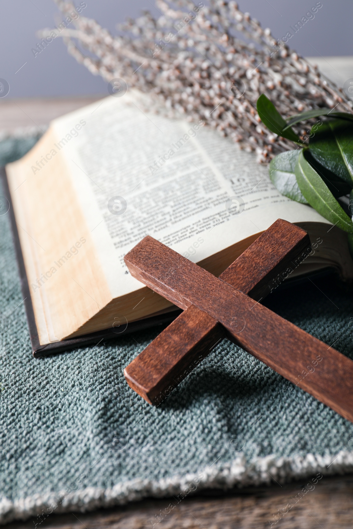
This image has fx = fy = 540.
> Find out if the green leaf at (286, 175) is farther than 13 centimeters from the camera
yes
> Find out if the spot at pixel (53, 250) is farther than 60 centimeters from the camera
no
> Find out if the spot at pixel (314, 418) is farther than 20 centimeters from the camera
yes
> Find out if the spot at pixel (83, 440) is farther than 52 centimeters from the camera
no
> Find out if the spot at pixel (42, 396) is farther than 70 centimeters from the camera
no
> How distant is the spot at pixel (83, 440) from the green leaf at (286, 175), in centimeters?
18.3
